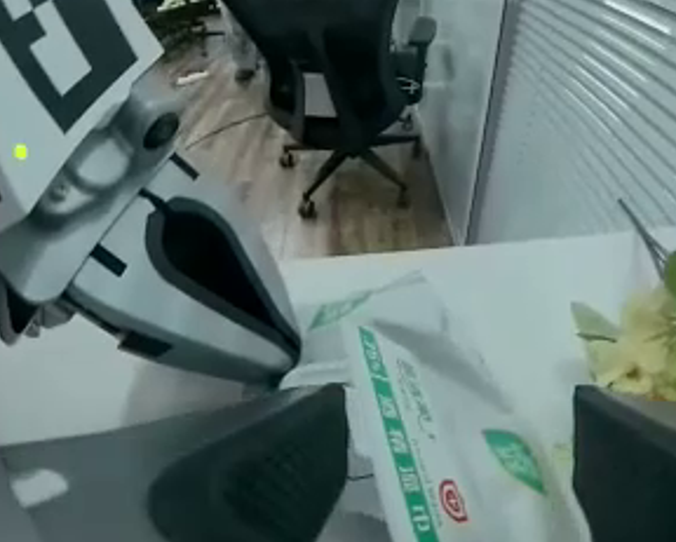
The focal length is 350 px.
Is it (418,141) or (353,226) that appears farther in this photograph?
(418,141)

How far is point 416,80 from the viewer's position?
1.204 m

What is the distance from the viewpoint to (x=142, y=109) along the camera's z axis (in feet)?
0.414

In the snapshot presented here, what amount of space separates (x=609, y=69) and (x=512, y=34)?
1.103 feet

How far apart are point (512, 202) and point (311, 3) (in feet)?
2.289

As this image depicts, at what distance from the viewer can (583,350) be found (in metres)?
0.188

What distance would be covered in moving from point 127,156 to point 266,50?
1.033 meters

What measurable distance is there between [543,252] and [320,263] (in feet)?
0.559

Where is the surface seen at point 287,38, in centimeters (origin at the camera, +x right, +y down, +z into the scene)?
(-17.2, -61.7, 87.8)

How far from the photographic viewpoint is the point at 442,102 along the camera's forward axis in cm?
122.6

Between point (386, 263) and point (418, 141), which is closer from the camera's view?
point (386, 263)

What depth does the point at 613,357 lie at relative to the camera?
13.6 cm

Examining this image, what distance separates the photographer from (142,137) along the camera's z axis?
5.19 inches

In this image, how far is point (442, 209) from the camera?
4.552ft

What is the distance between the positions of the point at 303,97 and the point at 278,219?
1.813ft

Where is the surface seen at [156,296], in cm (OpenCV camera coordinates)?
(-6.9, 1.1, 13.9)

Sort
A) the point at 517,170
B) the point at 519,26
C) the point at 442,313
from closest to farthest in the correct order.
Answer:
the point at 442,313, the point at 519,26, the point at 517,170

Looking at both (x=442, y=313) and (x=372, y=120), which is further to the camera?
(x=372, y=120)

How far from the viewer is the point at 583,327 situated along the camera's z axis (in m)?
0.196

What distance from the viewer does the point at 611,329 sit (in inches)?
7.48

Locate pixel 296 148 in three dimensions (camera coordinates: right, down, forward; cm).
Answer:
(-21.1, -56.6, 166.8)

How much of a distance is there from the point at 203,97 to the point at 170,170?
8.511 ft

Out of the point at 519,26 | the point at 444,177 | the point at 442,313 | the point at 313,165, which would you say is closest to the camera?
the point at 442,313
